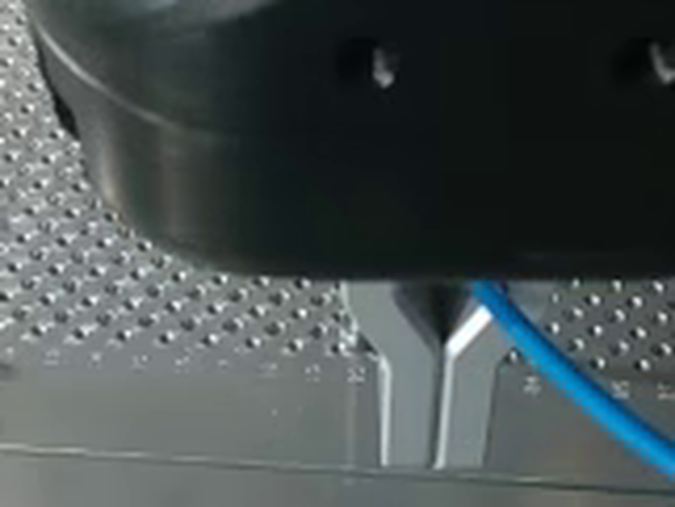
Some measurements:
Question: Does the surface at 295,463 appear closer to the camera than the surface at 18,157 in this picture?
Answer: Yep

